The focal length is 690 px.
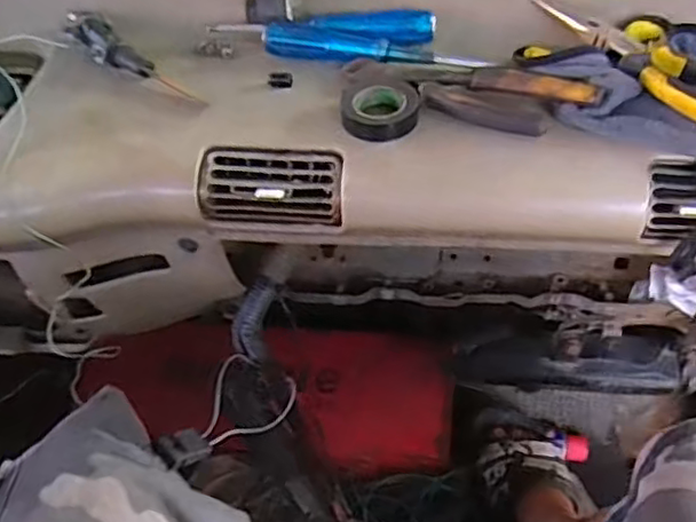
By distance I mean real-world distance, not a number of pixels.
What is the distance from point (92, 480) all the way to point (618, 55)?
0.46 meters

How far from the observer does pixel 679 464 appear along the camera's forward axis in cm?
43.3

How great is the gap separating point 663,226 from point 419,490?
19.43 inches

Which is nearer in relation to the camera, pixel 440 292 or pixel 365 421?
pixel 440 292

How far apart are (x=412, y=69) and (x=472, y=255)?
217mm

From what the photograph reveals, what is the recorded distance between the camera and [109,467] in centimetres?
44.3

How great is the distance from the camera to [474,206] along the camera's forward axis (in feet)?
1.66

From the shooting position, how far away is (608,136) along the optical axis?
479 mm

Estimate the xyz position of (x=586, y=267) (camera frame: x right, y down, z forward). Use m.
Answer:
(0.229, 0.006, 0.659)

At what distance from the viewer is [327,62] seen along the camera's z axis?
1.854 ft

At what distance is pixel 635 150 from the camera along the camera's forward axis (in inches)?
18.65

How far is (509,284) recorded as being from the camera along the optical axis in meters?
0.68

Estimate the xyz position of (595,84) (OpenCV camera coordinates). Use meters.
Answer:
(0.177, -0.126, 0.491)

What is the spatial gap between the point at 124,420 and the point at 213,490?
1.331 feet

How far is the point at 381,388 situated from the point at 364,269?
223mm

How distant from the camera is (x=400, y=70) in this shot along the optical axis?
54.1 centimetres

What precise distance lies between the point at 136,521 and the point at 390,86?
13.67 inches

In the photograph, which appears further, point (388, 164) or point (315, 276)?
point (315, 276)

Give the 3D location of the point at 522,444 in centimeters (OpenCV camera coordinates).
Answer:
(22.2, 23.3, 87.5)

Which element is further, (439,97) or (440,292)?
(440,292)

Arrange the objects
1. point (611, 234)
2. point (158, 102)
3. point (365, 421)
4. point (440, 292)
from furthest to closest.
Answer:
point (365, 421)
point (440, 292)
point (158, 102)
point (611, 234)

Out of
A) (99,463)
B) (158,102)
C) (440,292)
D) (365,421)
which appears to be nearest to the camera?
(99,463)

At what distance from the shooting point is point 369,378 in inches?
34.22
